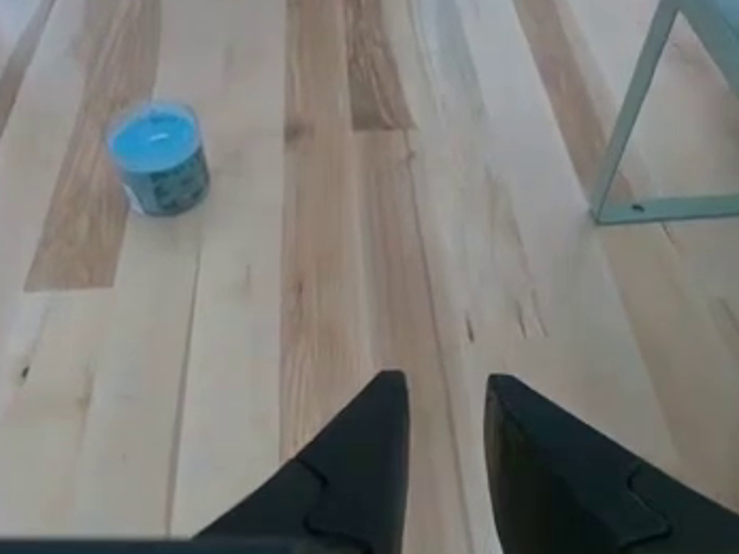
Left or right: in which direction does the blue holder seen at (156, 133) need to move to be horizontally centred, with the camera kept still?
Right.

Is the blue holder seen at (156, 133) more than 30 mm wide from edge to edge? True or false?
True.

